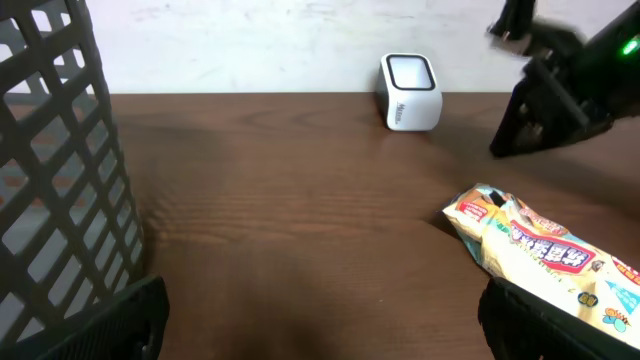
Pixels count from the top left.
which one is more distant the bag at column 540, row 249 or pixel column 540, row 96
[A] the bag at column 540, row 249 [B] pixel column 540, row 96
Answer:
A
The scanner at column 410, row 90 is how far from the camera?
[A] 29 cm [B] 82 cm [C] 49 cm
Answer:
C
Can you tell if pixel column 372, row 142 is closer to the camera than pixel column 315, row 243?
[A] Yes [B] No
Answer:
B
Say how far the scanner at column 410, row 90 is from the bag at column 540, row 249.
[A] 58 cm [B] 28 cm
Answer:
B
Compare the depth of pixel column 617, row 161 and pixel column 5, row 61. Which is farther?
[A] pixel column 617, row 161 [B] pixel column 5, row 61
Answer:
A
